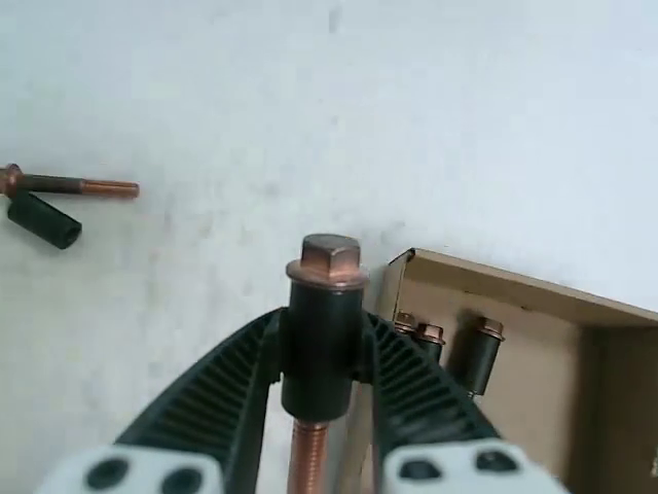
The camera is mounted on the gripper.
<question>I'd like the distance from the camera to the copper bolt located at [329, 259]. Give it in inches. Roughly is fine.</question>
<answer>4 in</answer>
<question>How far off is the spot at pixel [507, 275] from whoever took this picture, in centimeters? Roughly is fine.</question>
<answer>25 cm</answer>
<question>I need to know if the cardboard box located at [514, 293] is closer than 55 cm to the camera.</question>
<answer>yes</answer>
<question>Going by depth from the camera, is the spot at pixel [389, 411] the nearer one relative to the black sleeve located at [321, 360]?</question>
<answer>yes</answer>
